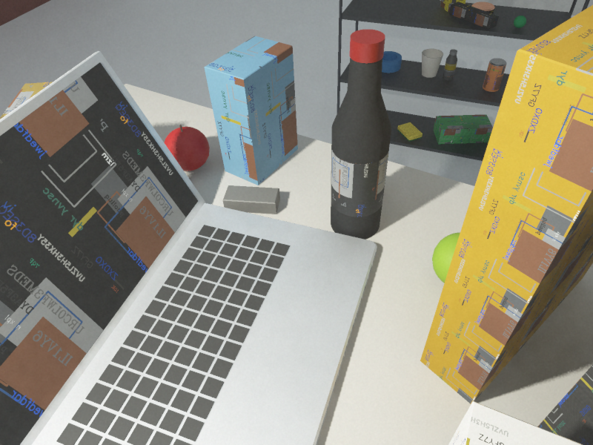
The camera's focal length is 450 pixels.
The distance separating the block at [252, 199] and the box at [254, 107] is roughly 4.4 inches.
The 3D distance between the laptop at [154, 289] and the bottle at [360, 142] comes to 10.4 inches.
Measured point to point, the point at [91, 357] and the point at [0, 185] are 6.9 inches apart.
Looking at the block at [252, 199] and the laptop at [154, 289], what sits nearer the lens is the laptop.
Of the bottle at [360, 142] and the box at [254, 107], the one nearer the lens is the bottle.
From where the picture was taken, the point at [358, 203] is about 19.4 inches away.
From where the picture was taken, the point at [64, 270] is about 16.3 inches away.
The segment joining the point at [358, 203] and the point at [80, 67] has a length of 12.3 inches.
